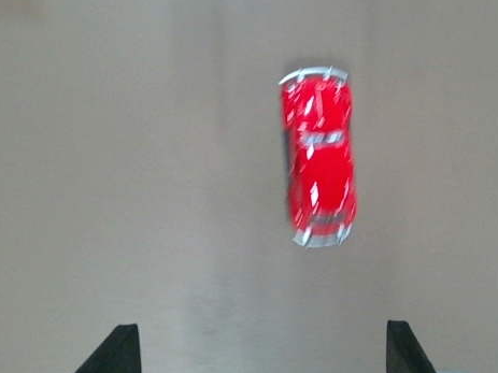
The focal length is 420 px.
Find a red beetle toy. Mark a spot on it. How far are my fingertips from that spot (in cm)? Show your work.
Where the fingertips would meet: at (265, 330), depth: about 16.4 cm
Red beetle toy: at (315, 92), depth: about 26.7 cm
Forward = object depth - fingertip depth = 26.7 - 16.4 = 10.3 cm
Right of the fingertips: about 2.6 cm
Down from the fingertips: about -11.4 cm
Distance = sqrt(forward^2 + right^2 + down^2) = sqrt(10.3^2 + 2.6^2 + (-11.4)^2) = 15.6 cm
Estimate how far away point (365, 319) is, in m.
0.319
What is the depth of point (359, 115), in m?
0.288
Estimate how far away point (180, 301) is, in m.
0.301
